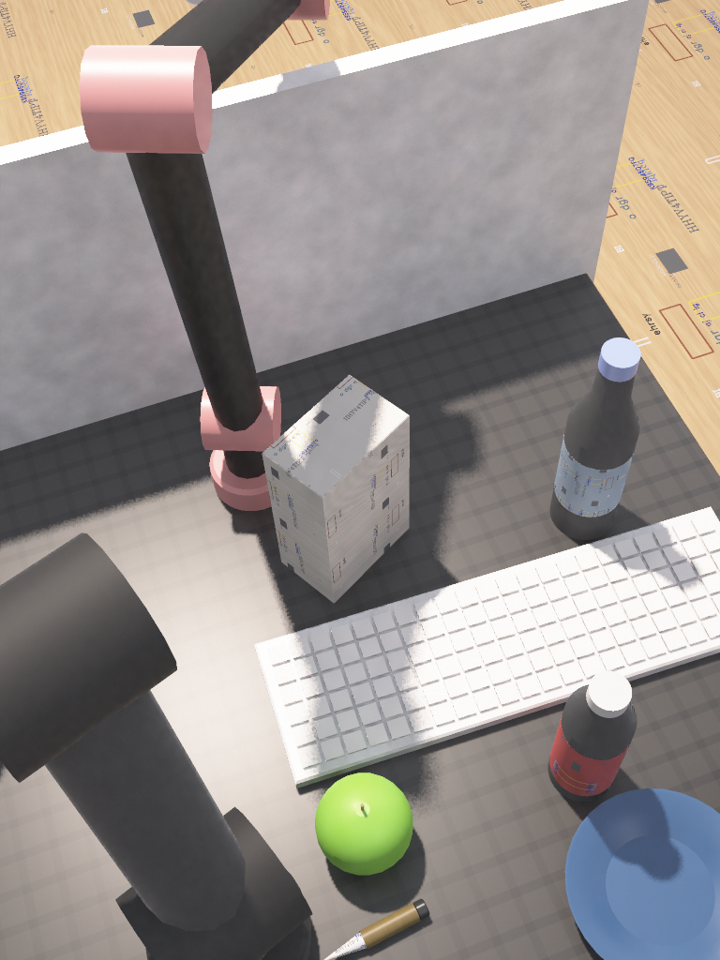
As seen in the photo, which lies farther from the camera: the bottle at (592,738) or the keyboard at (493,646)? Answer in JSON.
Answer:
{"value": "keyboard"}
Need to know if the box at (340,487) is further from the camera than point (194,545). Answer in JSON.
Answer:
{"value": false}
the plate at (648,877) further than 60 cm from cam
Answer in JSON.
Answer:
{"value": true}
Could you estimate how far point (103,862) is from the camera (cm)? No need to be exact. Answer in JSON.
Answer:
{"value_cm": 91}
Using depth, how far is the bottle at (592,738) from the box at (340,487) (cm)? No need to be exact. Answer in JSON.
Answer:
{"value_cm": 27}
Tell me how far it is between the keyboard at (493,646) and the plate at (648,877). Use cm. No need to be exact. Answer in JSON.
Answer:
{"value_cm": 22}
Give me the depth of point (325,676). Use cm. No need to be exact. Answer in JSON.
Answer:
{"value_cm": 98}
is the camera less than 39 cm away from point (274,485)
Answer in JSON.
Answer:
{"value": false}
